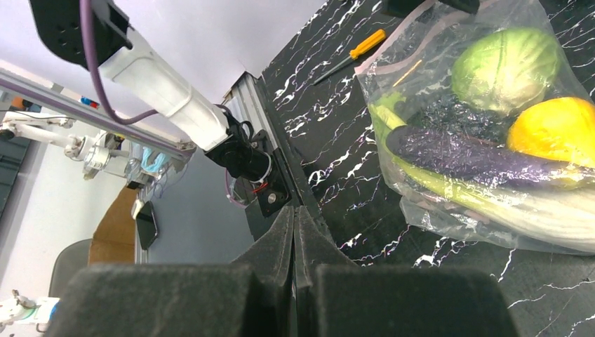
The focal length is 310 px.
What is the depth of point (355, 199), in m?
0.460
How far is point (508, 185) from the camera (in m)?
0.290
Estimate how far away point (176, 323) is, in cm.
3.0
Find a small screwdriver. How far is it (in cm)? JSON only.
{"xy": [368, 45], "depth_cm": 53.3}
